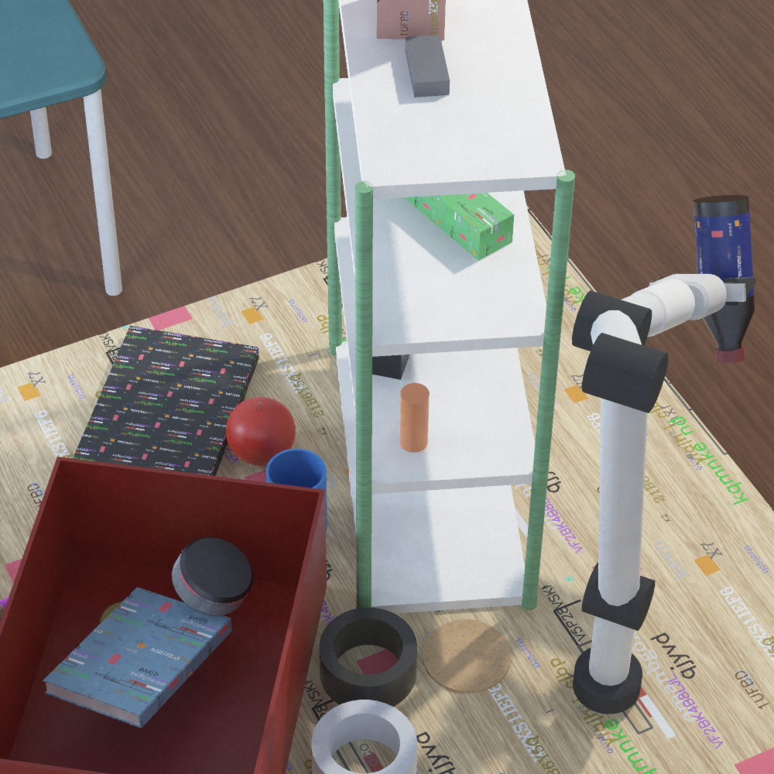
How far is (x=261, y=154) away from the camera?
4.02 m

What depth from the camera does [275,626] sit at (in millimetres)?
2537

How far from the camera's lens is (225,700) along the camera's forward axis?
8.096 ft

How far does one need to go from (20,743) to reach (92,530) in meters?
0.27

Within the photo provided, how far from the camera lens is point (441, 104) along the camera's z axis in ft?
7.11

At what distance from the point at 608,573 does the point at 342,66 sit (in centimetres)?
208.1

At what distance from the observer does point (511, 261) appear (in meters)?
2.32

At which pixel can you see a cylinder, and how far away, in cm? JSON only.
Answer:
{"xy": [414, 417], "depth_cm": 238.1}

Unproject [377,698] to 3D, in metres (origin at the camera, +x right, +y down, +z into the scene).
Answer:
(-0.010, 0.338, 2.444)

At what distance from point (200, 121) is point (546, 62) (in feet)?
2.16

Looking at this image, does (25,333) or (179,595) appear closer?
(179,595)

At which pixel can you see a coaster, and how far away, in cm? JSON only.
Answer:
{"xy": [467, 656], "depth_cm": 250.9}

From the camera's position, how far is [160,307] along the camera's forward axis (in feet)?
12.29

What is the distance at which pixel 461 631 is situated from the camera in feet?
8.31

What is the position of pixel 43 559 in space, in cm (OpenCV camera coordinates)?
(-37.5, 18.9, 246.1)

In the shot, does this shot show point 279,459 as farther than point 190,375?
No

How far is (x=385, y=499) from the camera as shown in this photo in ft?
8.70

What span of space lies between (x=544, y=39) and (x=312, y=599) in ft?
6.67
